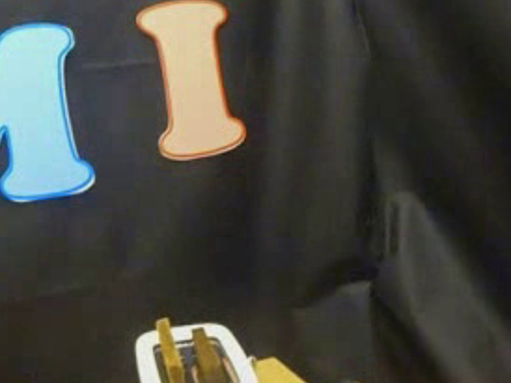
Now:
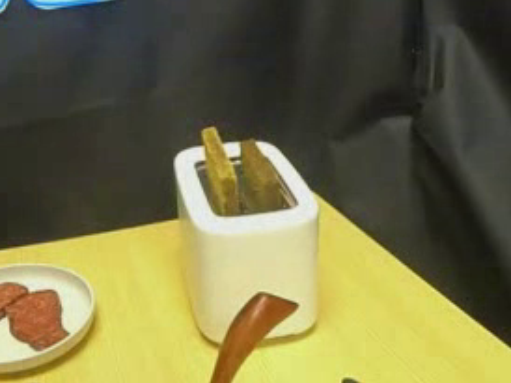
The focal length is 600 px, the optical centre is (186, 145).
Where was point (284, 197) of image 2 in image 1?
[229, 376]
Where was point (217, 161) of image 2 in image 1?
[169, 347]
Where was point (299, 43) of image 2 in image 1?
[258, 222]
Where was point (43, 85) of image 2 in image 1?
[19, 266]
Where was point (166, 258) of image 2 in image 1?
out of view
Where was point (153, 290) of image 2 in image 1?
out of view
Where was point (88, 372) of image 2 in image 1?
out of view
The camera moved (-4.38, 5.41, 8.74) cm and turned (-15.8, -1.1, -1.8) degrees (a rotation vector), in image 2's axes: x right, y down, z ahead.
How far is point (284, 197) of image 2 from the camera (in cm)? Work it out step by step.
In image 1: (229, 376)
Lens distortion: too large to triangulate
Depth by eye ≈ 58.2 cm
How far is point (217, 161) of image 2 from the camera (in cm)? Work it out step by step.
In image 1: (169, 347)
Lens distortion: too large to triangulate
Depth by eye ≈ 58.3 cm
